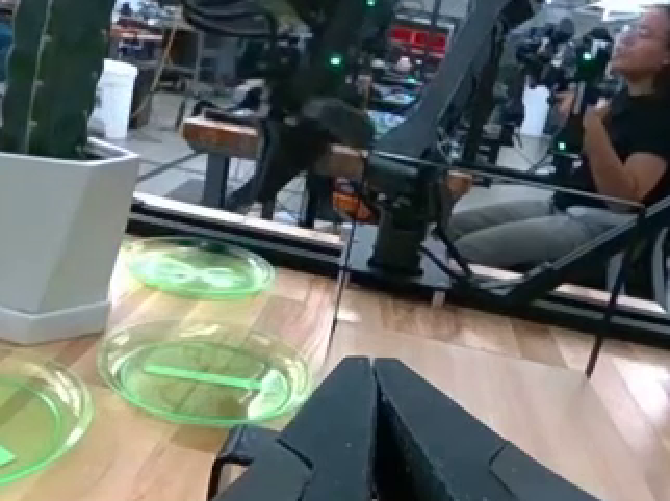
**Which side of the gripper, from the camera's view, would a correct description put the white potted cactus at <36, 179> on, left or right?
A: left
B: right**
A: left

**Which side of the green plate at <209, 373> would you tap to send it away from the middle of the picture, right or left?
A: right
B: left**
A: right

